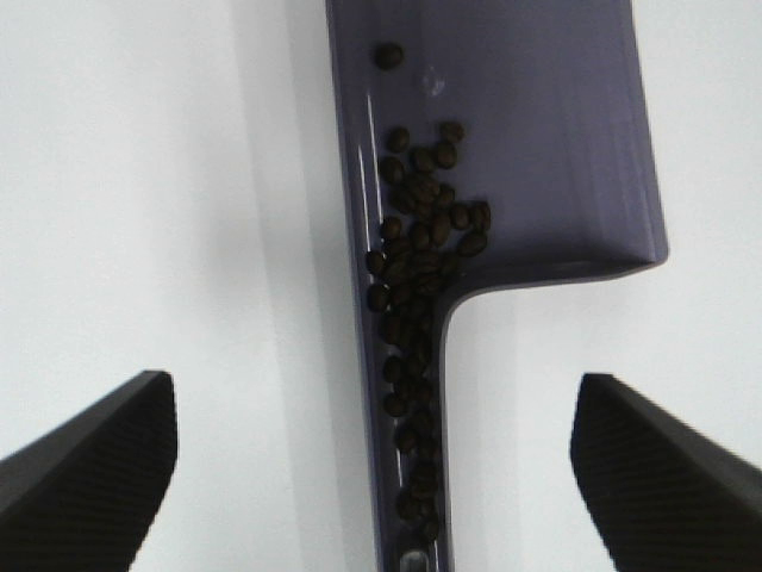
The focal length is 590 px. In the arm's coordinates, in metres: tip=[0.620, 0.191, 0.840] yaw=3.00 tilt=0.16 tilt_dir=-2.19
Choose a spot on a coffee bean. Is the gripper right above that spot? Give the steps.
Coffee bean: at (417, 255)
Spot straight below the gripper: (351, 267)
Gap right in the image: about 0.027 m
Gap up in the image: about 0.007 m
Image right, in the arm's axes = (cos(yaw), sin(yaw)) = (cos(3.00), sin(3.00)) = (-0.990, 0.141)
Image up, in the arm's axes = (-sin(yaw), cos(yaw)) = (-0.141, -0.990)
Move = gap right * image right + gap up * image up = 0.027 * (-0.990, 0.141) + 0.007 * (-0.141, -0.990) = (-0.028, -0.003) m
Target = tip + move = (0.620, 0.191) + (-0.028, -0.003) = (0.592, 0.188) m
Length of the move = sqrt((-0.028)^2 + (-0.003)^2) = 0.028 m
Lined up (within 0.02 m)? 0.028 >= 0.02, so no
